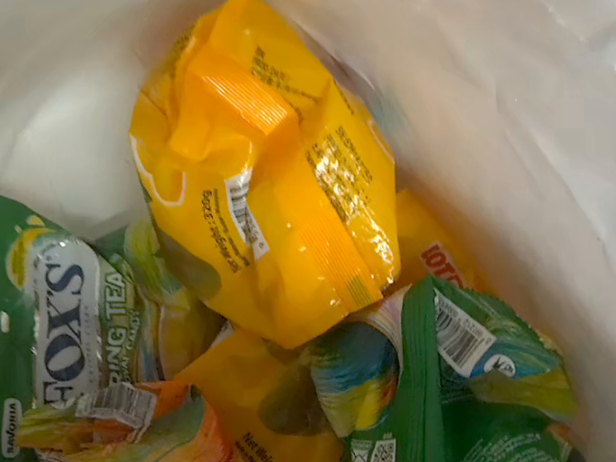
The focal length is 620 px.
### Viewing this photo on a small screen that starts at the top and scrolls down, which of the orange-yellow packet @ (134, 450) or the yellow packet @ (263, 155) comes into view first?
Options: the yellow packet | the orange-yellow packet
the yellow packet

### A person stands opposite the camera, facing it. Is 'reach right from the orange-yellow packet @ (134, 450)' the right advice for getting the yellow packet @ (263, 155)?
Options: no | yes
no

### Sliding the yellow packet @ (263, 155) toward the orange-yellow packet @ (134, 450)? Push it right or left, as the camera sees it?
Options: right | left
left

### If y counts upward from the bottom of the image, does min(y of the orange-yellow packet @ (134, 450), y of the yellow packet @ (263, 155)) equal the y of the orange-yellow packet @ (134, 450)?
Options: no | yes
yes

